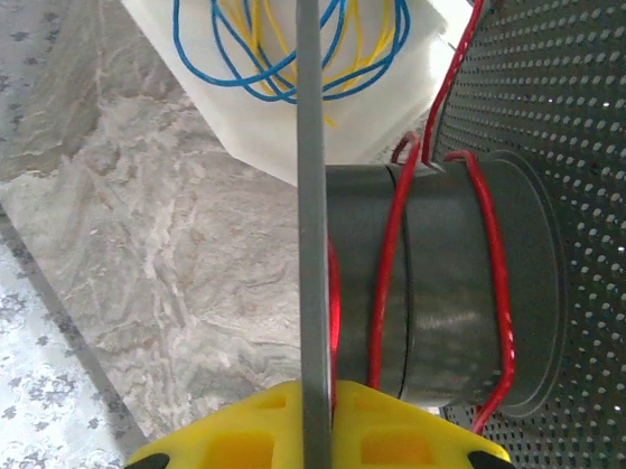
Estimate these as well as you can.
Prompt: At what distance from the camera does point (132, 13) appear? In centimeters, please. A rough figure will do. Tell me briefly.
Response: Its depth is about 23 centimeters.

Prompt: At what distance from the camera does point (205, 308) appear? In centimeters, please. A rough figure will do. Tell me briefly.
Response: Its depth is about 38 centimeters.

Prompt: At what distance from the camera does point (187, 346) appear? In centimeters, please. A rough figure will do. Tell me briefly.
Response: Its depth is about 40 centimeters.

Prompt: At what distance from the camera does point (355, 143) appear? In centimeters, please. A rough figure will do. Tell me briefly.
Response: Its depth is about 23 centimeters.

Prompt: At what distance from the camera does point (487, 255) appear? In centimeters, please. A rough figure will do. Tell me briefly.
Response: Its depth is about 11 centimeters.

